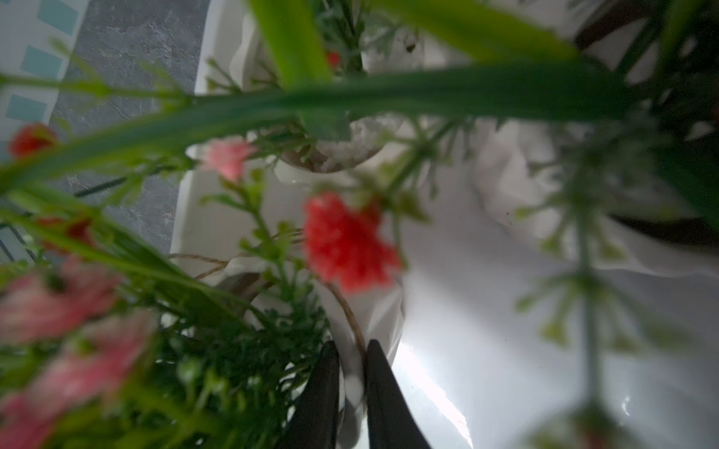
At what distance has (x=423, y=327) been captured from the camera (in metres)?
0.157

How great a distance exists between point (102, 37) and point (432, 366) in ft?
1.458

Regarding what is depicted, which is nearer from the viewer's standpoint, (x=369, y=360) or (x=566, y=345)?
(x=369, y=360)

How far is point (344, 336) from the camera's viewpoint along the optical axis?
88 mm

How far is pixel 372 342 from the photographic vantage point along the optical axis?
0.092m

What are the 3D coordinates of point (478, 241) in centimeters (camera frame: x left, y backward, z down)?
(-7.3, -14.8, 1.3)

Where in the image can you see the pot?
[376,311]

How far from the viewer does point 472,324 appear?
0.489 feet

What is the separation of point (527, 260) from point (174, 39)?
340 millimetres

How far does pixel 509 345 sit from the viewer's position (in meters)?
0.143

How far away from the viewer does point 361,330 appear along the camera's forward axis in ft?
0.311

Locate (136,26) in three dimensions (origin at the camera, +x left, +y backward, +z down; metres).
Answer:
(0.226, -0.260, -0.186)

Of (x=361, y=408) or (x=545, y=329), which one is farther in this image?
(x=545, y=329)

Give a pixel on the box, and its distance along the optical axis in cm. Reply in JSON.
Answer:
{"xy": [505, 331], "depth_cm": 14.4}

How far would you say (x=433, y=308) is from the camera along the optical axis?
0.155 m

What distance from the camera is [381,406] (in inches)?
2.55

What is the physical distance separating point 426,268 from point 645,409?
0.397 ft

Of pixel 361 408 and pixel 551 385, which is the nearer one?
pixel 361 408
